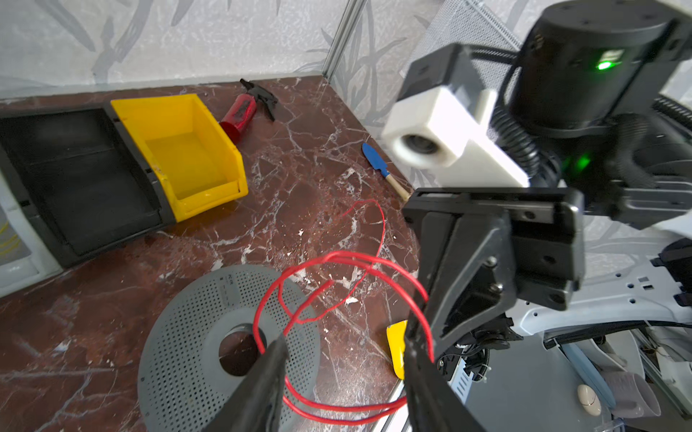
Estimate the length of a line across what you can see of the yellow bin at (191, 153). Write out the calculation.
Real size ≈ 12.4 cm
Edge pixels: (149, 164), (219, 125)
Size in the image = √((219 − 149)² + (164 − 125)²) = 80 px
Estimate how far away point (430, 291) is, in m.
0.139
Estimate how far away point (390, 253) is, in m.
0.572
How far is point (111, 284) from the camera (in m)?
0.318
